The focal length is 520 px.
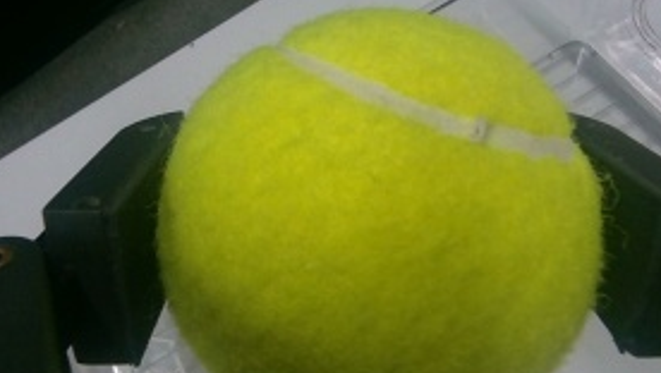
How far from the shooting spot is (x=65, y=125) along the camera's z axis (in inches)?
11.16

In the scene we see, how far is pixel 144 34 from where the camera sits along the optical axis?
4.045 feet

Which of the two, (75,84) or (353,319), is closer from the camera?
(353,319)

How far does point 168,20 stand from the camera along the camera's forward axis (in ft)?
4.050

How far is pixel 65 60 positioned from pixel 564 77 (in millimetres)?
1301

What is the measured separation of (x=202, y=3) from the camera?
1.232 metres

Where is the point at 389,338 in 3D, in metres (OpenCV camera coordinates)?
(0.007, 0.018, 0.064)

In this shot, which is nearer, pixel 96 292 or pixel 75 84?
pixel 96 292

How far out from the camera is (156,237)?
0.266 feet

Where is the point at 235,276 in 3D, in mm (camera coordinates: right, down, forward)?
(-12, 11, 67)

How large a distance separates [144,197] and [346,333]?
3.7 centimetres

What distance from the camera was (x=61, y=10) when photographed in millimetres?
1099

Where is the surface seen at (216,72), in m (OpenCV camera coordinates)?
(-0.061, -0.061, 0.275)

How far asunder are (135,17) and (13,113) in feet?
1.217

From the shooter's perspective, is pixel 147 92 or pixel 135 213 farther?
pixel 147 92

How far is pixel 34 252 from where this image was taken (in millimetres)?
70

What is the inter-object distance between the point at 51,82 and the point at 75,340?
1.357 meters

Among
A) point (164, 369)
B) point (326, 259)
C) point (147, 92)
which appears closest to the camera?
point (326, 259)

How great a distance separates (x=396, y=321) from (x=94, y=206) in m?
0.042

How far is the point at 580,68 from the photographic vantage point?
0.758 ft

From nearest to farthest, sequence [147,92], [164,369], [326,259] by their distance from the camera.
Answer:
[326,259]
[164,369]
[147,92]

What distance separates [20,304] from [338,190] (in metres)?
0.040

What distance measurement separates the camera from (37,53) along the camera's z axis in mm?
1111
